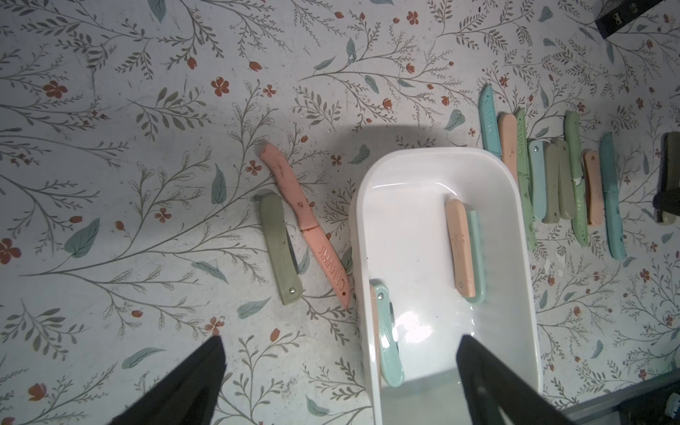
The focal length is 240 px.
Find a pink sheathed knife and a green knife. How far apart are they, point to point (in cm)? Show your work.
Pink sheathed knife: at (272, 157), depth ≈ 22.8 cm
Green knife: at (579, 222), depth ≈ 32.5 cm
Gap in the image plane ≈ 39.7 cm
Depth gap = 32.5 - 22.8 = 9.7 cm
Distance = √(gap in the image plane² + depth gap²) = √(39.7² + 9.7²) = 40.9 cm
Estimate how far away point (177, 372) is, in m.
0.074
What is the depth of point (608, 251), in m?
0.342
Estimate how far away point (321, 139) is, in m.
0.252
